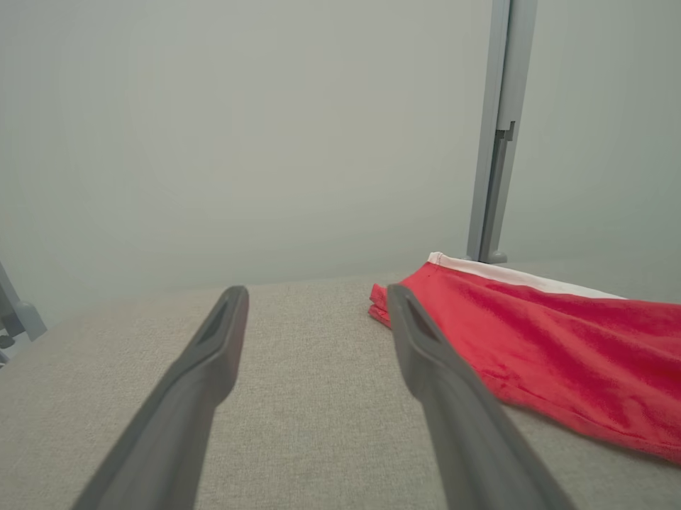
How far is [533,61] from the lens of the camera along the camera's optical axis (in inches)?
23.00

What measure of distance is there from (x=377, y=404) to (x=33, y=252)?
0.735m

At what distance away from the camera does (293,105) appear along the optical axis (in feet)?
1.889

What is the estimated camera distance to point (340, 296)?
38.9cm

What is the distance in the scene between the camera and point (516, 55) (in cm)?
58.4

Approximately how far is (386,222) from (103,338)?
0.497m

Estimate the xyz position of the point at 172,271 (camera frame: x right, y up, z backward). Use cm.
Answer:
(-33.6, -3.4, -68.3)

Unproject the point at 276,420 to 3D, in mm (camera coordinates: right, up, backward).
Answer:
(-43, -113, -238)

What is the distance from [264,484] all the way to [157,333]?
21.5cm

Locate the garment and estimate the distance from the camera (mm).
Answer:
[579, 362], 239 mm

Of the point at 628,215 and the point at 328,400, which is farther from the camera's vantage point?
the point at 628,215

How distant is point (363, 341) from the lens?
308 mm

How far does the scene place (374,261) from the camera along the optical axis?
0.721 m

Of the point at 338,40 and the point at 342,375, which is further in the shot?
the point at 338,40

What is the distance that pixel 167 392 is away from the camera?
0.219ft

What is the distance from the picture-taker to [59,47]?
48.9cm

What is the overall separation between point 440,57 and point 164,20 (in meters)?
0.437

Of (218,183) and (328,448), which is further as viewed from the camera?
(218,183)
